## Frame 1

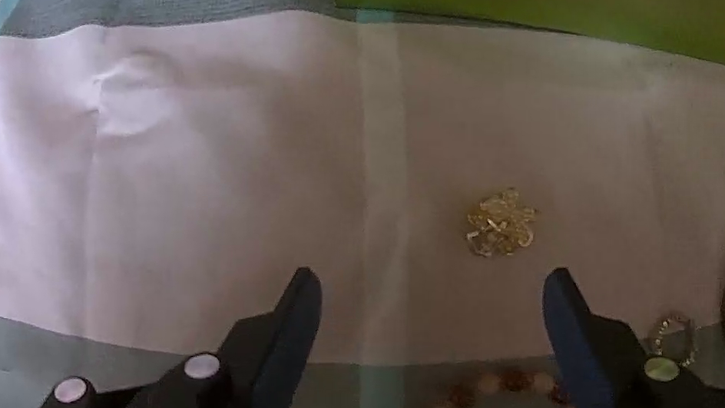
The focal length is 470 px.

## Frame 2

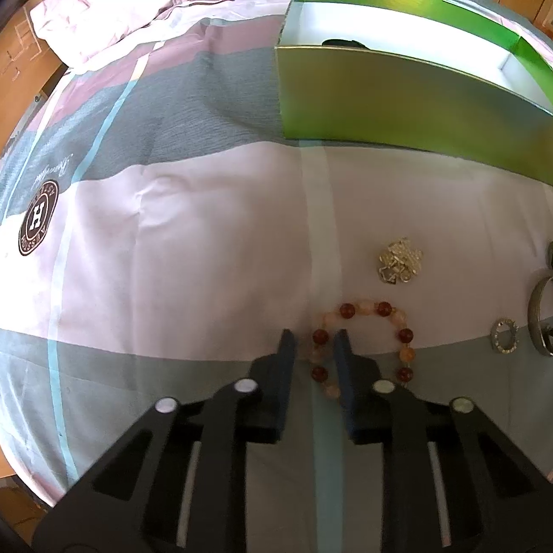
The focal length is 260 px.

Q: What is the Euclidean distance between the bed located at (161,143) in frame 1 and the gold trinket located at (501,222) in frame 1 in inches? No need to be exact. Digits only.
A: 5
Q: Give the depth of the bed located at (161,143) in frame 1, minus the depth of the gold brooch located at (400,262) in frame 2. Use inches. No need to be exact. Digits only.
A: 1
